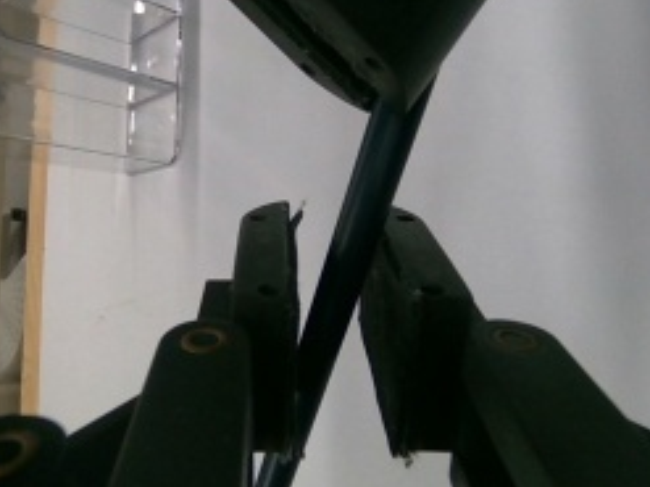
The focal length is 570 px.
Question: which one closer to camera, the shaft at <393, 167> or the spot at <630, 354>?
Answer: The shaft at <393, 167>.

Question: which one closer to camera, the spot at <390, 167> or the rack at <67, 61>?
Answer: The spot at <390, 167>.

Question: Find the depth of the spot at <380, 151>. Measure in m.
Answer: 0.085 m.

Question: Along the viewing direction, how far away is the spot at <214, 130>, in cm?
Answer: 28.4 cm.

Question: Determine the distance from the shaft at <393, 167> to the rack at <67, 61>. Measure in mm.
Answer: 231 mm.

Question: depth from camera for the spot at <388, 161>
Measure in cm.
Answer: 8.5 cm.

